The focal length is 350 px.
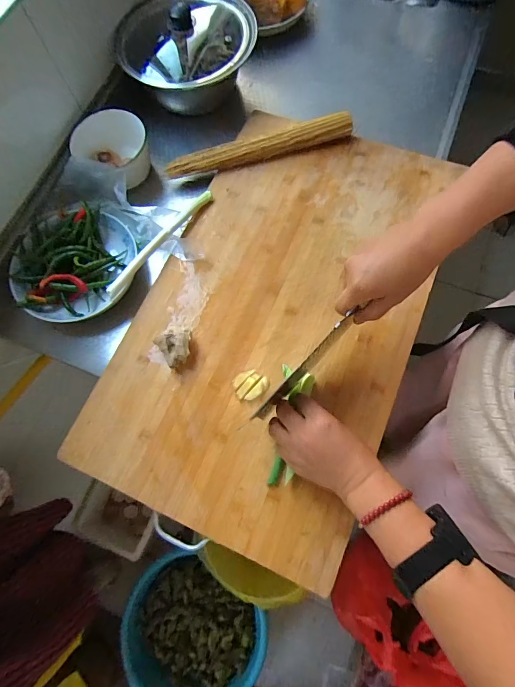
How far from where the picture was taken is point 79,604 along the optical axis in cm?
66.5

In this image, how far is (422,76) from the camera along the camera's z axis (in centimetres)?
66.5

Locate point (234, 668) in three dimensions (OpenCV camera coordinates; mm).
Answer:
(-61, 859, 937)

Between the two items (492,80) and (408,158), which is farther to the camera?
(492,80)

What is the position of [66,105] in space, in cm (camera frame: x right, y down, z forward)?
(-35.1, -43.6, 65.0)

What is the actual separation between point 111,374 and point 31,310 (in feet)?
0.51

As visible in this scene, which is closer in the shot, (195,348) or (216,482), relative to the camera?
(216,482)

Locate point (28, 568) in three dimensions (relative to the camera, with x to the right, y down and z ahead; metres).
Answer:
(-0.383, 0.376, 0.592)

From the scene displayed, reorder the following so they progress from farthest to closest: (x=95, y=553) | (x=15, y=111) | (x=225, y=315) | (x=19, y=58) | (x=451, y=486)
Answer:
(x=95, y=553) > (x=15, y=111) > (x=19, y=58) > (x=225, y=315) > (x=451, y=486)

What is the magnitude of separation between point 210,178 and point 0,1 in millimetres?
343

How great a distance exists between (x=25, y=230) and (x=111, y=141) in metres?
0.23

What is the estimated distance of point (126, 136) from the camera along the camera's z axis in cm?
62.3

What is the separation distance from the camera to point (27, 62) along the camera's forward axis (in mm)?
584

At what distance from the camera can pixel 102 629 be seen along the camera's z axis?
1066 millimetres

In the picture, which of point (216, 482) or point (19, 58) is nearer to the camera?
point (216, 482)

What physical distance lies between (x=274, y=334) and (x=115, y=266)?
0.922 feet

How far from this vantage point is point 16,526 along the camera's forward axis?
0.61m

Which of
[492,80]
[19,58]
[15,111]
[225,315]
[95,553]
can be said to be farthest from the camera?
[492,80]

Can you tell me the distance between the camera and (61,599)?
632mm

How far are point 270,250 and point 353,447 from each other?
0.32 metres

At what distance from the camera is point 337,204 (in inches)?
22.29

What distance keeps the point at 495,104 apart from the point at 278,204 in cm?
141.2

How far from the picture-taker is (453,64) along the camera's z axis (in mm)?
654
